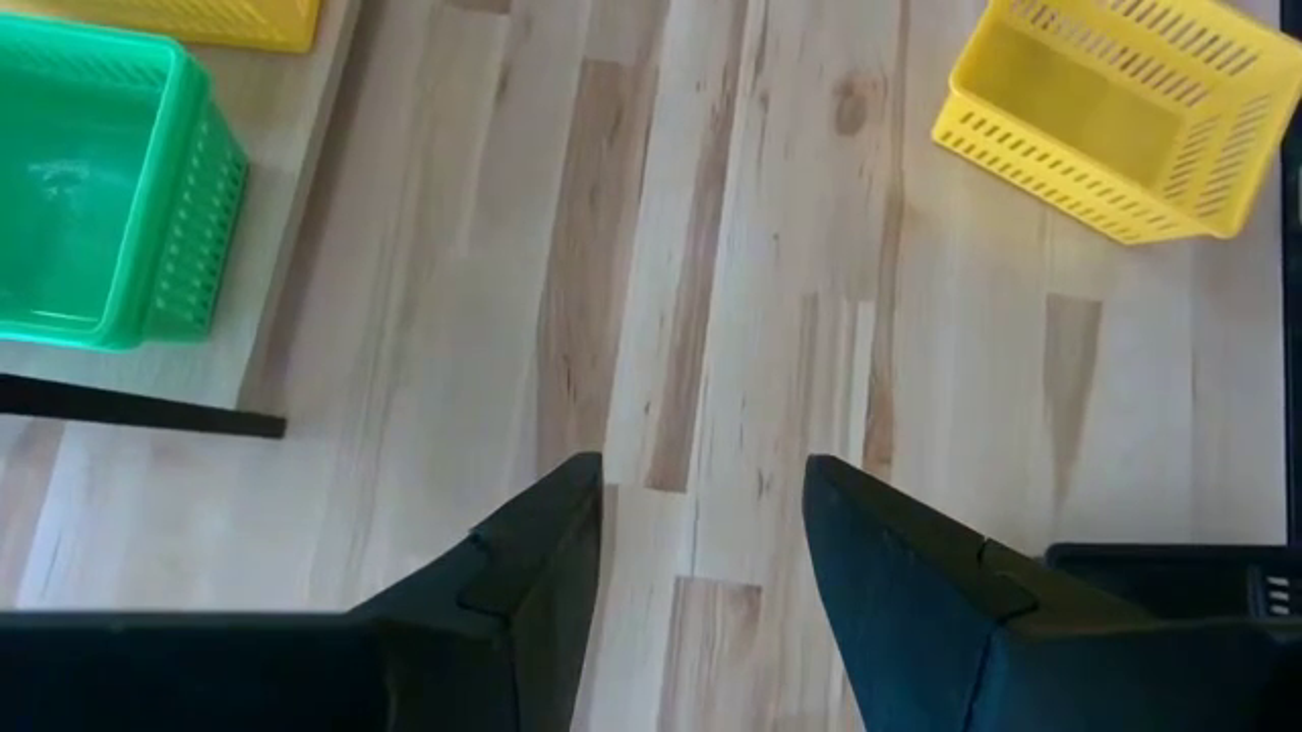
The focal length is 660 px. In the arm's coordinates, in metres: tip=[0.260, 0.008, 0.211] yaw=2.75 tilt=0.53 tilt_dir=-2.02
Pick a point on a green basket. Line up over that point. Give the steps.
Green basket: pixel (125, 163)
Spot straight below the gripper: (662, 491)
Gap right in the image ≈ -0.246 m
Gap up in the image ≈ 0.146 m
Image right, in the arm's axes = (cos(yaw), sin(yaw)) = (cos(2.75), sin(2.75)) = (-0.924, 0.382)
Image up, in the arm's axes = (-sin(yaw), cos(yaw)) = (-0.382, -0.924)
Move = gap right · image right + gap up · image up = -0.246 · (-0.924, 0.382) + 0.146 · (-0.382, -0.924) = (0.172, -0.229) m
Goal = tip + move = (0.260, 0.008) + (0.172, -0.229) = (0.432, -0.221) m
Distance to move = √(0.172² + (-0.229)²) = 0.286 m
Lined up before the move (within 0.02 m)? 0.286 ≥ 0.02, so no
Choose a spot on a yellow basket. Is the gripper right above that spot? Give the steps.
Yellow basket: pixel (1123, 100)
Spot straight below the gripper: (662, 491)
Gap right in the image ≈ 0.265 m
Gap up in the image ≈ 0.219 m
Image right, in the arm's axes = (cos(yaw), sin(yaw)) = (cos(2.75), sin(2.75)) = (-0.924, 0.382)
Image up, in the arm's axes = (-sin(yaw), cos(yaw)) = (-0.382, -0.924)
Move = gap right · image right + gap up · image up = 0.265 · (-0.924, 0.382) + 0.219 · (-0.382, -0.924) = (-0.329, -0.101) m
Goal = tip + move = (0.260, 0.008) + (-0.329, -0.101) = (-0.069, -0.093) m
Distance to move = √((-0.329)² + (-0.101)²) = 0.344 m
Lined up (within 0.02 m)? 0.344 ≥ 0.02, so no
